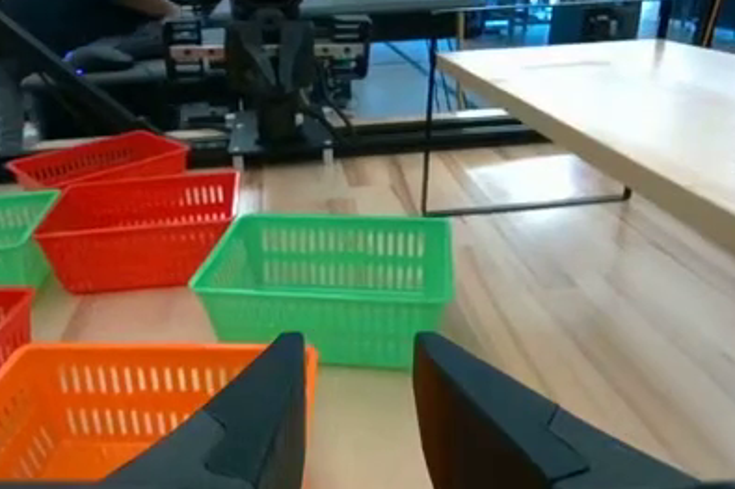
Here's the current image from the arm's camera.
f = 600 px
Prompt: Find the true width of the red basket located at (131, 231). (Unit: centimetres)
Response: around 14.1 cm

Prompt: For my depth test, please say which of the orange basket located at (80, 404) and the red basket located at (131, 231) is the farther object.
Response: the red basket

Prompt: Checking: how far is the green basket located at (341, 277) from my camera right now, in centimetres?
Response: around 43.4 cm

